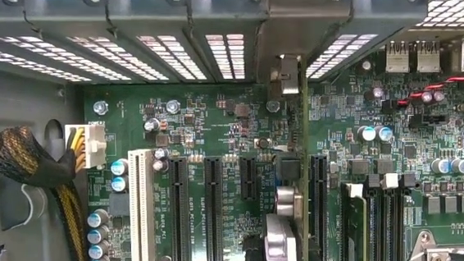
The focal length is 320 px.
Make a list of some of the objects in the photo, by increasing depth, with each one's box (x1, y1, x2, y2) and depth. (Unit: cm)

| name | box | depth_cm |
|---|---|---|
| white power connector | [65, 125, 107, 169] | 17.4 |
| cylindrical capacitor | [143, 118, 160, 132] | 18.1 |
| cylindrical capacitor | [110, 158, 128, 176] | 18.2 |
| cylindrical capacitor | [111, 176, 128, 193] | 18.3 |
| cylindrical capacitor | [87, 226, 109, 245] | 18.3 |
| cylindrical capacitor | [89, 240, 110, 259] | 18.3 |
| cylindrical capacitor | [87, 208, 109, 228] | 18.4 |
| cylindrical capacitor | [357, 126, 376, 142] | 18.7 |
| cylindrical capacitor | [375, 126, 393, 142] | 18.8 |
| black expansion slot | [239, 157, 257, 201] | 18.8 |
| cylindrical capacitor | [430, 158, 450, 174] | 19.0 |

